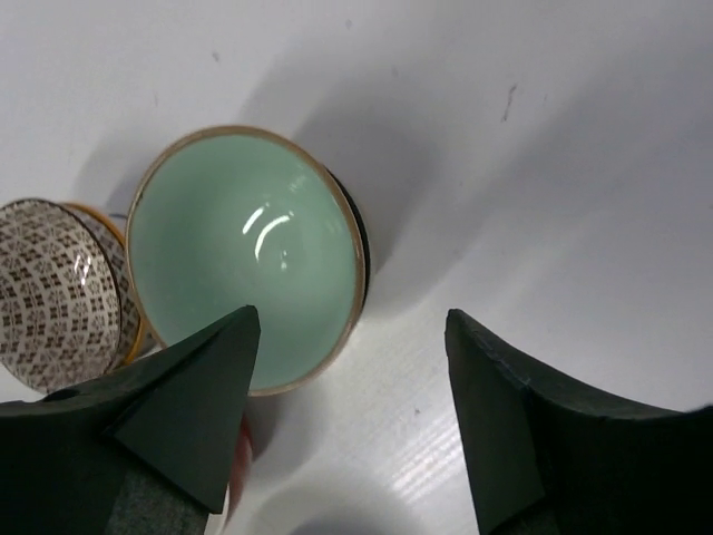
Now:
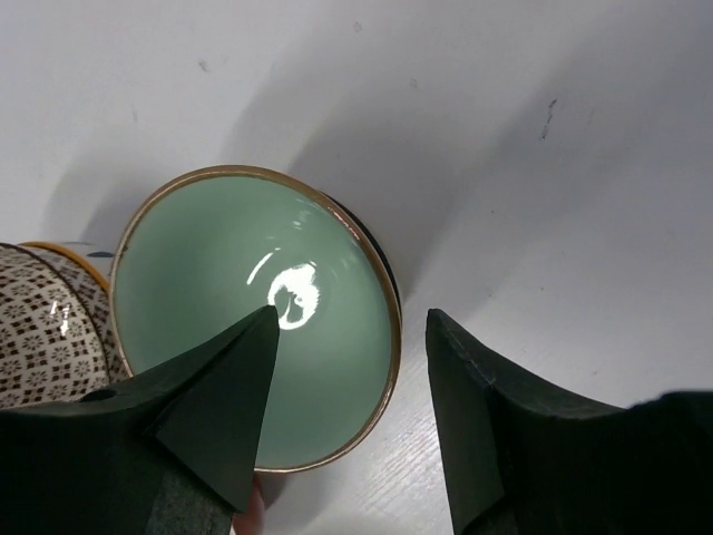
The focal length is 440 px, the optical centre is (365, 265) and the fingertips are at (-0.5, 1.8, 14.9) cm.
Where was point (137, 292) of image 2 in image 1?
[149, 237]
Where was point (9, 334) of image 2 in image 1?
[37, 288]
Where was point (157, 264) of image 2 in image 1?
[167, 213]
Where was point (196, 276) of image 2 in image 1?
[199, 226]
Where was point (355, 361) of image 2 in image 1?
[328, 308]
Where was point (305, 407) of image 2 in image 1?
[284, 343]
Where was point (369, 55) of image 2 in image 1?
[358, 48]
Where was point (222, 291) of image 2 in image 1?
[220, 238]
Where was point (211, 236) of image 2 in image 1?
[213, 189]
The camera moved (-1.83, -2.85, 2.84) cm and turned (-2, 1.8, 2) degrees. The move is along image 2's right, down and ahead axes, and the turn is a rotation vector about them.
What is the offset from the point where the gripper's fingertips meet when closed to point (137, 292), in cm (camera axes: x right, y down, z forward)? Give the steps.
In image 1: (149, 237)
Lens distortion: small
With the camera's turn undone = (149, 237) rotated by (2, -1.8, -2) degrees = (130, 229)
Parallax in y = 229 - 292 = -63 px
Pixels from centre = 229 - 265 = -36 px
Depth = (focal length * move down - pixels from centre * move ahead) / parallax = (440 * (-2.85) - (-36) * 2.84) / (-63) = (-1254 - (-102.24)) / (-63) = -1151.76 / (-63) = 18.3 cm
Right of the camera = (x - centre x) * depth / focal length = (137 - 365) * 18.3 / 440 = -9.5 cm
Down from the camera = (y - centre y) * depth / focal length = (292 - 265) * 18.3 / 440 = 1.1 cm
From the fingertips = (right, down, depth) - fingertips = (-9.5, 1.1, 18.3) - (-0.5, 1.8, 14.9) = (-9.0, -0.7, 3.4) cm
Between the fingers? no
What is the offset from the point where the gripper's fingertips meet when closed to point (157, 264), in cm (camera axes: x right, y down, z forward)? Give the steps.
In image 1: (167, 213)
Lens distortion: small
With the camera's turn undone = (167, 213) rotated by (2, -1.8, -2) degrees = (147, 204)
Parallax in y = 204 - 264 = -60 px
Pixels from centre = 204 - 265 = -61 px
Depth = (focal length * move down - pixels from centre * move ahead) / parallax = (440 * (-2.85) - (-61) * 2.84) / (-60) = (-1254 - (-173.24)) / (-60) = -1080.76 / (-60) = 18.0 cm
Right of the camera = (x - centre x) * depth / focal length = (157 - 365) * 18.0 / 440 = -8.5 cm
Down from the camera = (y - centre y) * depth / focal length = (264 - 265) * 18.0 / 440 = 0.0 cm
From the fingertips = (right, down, depth) - fingertips = (-8.5, 0.0, 18.0) - (-0.5, 1.8, 14.9) = (-8.0, -1.8, 3.1) cm
Between the fingers? no
